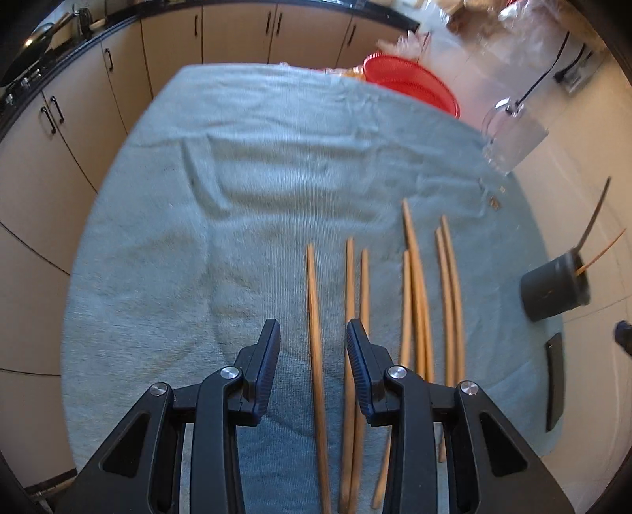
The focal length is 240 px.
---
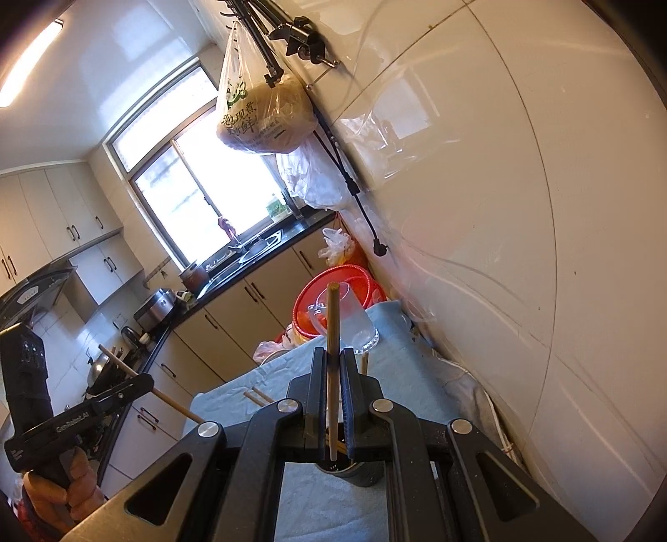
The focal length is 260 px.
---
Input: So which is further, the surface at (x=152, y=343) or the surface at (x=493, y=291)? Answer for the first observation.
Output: The surface at (x=493, y=291)
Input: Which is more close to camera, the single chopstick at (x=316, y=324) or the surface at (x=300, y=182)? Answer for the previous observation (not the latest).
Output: The single chopstick at (x=316, y=324)
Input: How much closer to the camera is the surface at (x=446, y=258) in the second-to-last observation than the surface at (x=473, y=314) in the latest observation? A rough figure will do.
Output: 13 centimeters
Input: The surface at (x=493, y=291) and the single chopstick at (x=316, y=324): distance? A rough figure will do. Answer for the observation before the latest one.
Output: 23 centimeters
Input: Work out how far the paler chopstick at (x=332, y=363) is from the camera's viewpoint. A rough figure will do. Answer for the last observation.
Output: 12 centimeters
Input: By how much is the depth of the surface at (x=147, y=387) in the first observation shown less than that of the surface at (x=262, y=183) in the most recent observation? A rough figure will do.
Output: 179 centimeters
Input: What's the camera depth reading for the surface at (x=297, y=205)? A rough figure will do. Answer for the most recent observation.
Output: 190 centimeters
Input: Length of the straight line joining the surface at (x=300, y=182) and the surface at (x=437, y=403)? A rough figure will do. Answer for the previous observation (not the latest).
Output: 21 centimeters
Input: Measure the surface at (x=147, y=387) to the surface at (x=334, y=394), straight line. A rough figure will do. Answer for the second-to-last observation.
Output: 14 centimeters
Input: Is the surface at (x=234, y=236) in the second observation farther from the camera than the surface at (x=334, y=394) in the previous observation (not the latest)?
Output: Yes
